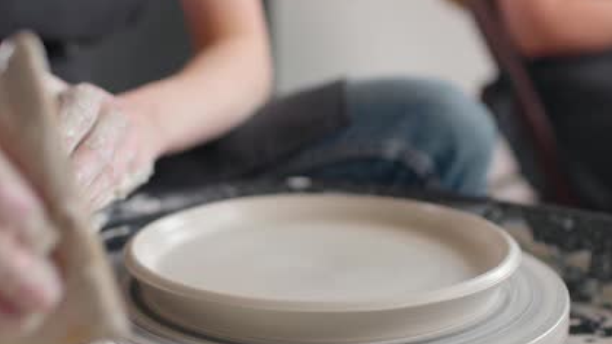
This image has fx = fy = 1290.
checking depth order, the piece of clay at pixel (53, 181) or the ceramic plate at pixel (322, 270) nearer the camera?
I'd say the piece of clay.
